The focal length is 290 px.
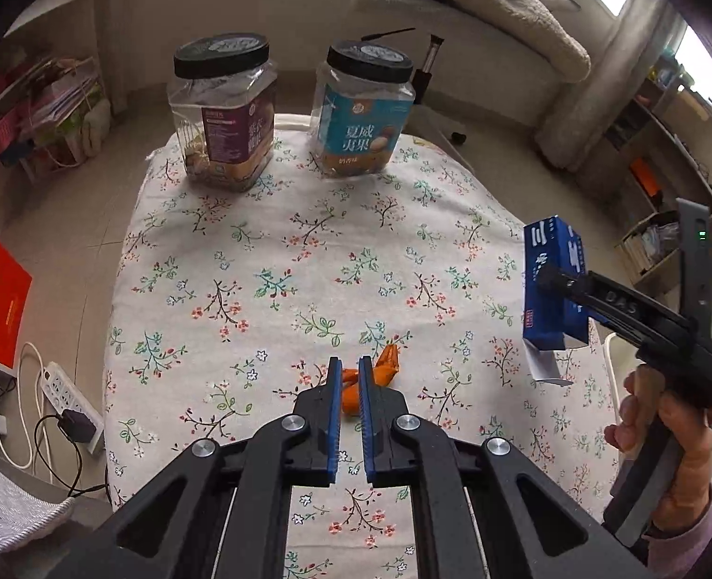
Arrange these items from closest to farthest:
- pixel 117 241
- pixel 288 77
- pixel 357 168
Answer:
pixel 357 168, pixel 117 241, pixel 288 77

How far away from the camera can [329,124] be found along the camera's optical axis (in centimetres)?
27.7

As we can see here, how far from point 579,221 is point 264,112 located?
4.528 ft

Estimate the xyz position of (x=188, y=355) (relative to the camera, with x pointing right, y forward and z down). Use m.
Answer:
(-0.140, 0.209, 0.055)

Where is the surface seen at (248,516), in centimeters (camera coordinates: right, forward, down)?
(-2.1, 4.0, 4.4)

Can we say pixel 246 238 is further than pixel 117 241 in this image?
No

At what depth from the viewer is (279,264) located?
0.885 feet

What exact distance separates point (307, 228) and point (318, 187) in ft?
0.203

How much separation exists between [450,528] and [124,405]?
0.255 m

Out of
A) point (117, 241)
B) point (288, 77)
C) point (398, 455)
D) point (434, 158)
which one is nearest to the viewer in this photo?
point (398, 455)

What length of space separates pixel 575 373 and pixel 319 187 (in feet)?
1.326

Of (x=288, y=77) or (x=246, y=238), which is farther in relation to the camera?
(x=288, y=77)

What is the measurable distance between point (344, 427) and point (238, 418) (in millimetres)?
84

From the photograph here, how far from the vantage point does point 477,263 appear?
0.331m

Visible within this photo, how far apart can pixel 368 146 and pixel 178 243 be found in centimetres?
23.7

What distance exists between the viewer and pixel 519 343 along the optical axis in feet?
0.953

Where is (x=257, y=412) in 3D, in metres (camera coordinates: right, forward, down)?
(-0.076, 0.203, 0.096)

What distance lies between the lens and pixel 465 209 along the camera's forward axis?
35.9 cm

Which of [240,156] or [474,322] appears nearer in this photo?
[240,156]

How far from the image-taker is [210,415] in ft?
0.629

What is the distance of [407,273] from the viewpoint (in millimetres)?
299

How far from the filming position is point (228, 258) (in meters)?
0.262

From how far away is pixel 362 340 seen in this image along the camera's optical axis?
0.251 metres
